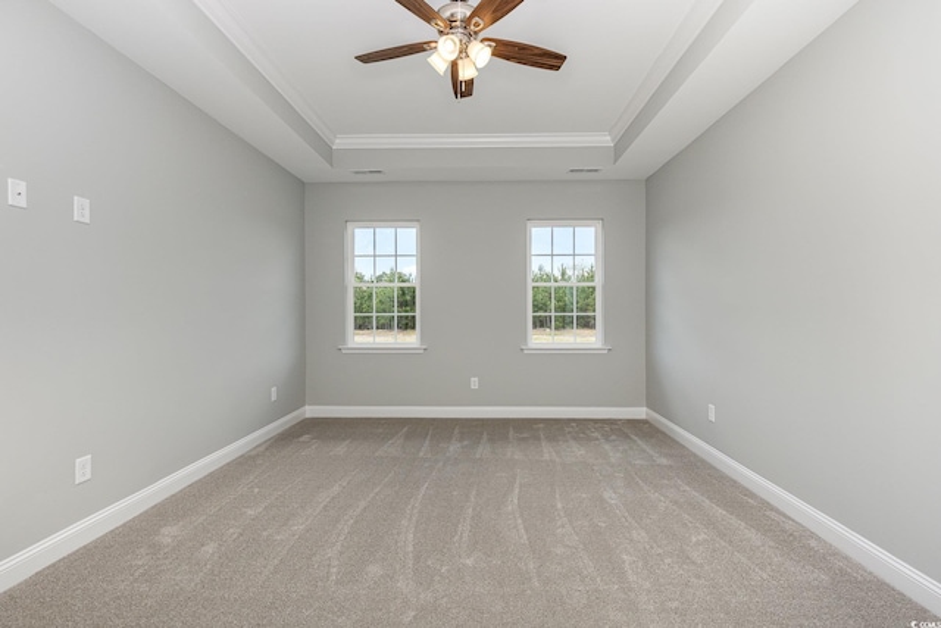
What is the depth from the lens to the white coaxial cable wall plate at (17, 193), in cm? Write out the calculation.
Edge pixels: (17, 179), (17, 207)
Actual size parallel to the image plane ≈ 12.2 cm
Apparent size = 207 - 179 = 28 px
Focal length ≈ 490 px
Depth = focal length * actual size / apparent size = 490 * 12.2 / 28 = 213.5 cm
